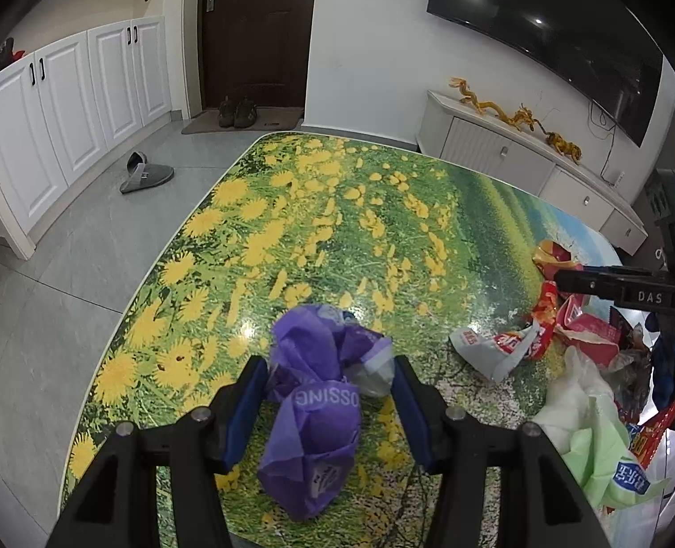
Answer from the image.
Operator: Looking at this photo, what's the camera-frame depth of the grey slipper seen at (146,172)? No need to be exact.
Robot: 954 mm
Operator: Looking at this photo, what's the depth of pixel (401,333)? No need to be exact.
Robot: 150 mm
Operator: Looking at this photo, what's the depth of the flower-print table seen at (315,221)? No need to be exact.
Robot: 203 mm
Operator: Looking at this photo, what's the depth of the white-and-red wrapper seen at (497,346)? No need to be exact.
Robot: 120 mm
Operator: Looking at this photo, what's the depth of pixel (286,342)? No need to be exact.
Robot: 95 mm
